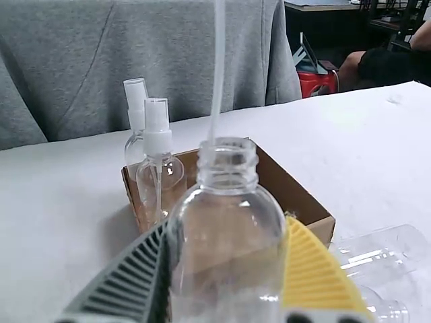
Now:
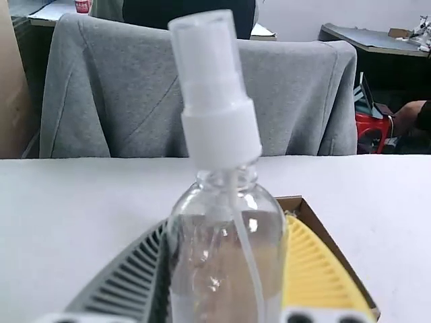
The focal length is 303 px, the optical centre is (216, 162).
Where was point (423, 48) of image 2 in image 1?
[354, 1]
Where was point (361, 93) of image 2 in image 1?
[304, 52]
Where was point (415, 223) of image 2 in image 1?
[363, 147]
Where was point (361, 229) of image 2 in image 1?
[312, 162]
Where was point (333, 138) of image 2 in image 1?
[277, 86]
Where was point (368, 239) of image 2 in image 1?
[319, 169]
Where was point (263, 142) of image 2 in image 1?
[208, 101]
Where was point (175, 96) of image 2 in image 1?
[104, 64]
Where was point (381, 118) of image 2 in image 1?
[326, 73]
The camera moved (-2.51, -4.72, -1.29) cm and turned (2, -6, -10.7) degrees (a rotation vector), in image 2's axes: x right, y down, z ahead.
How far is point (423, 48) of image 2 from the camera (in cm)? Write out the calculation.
Match in image 1: (354, 1)
Lens distortion: small
Without the rotation = (354, 1) rotated by (-2, 6, 10.7) degrees = (420, 37)
Disparity in y = 37 − 48 = -11 px
Pixels from centre = 37 − 162 = -125 px
Depth = (focal length × move down − pixels from centre × move ahead) ÷ disparity = (303 × (-4.72) − (-125) × (-1.29)) ÷ (-11) = (-1430.16 − 161.25) ÷ (-11) = -1591.41 ÷ (-11) = 144.7 cm
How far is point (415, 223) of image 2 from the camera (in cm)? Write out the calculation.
Match in image 1: (363, 147)
Lens distortion: small
Without the rotation = (363, 147) rotated by (-2, 6, 10.7) degrees = (404, 189)
Disparity in y = 189 − 223 = -34 px
Pixels from centre = 189 − 162 = 27 px
Depth = (focal length × move down − pixels from centre × move ahead) ÷ disparity = (303 × (-4.72) − 27 × (-1.29)) ÷ (-34) = (-1430.16 − (-34.83)) ÷ (-34) = -1395.33 ÷ (-34) = 41.0 cm
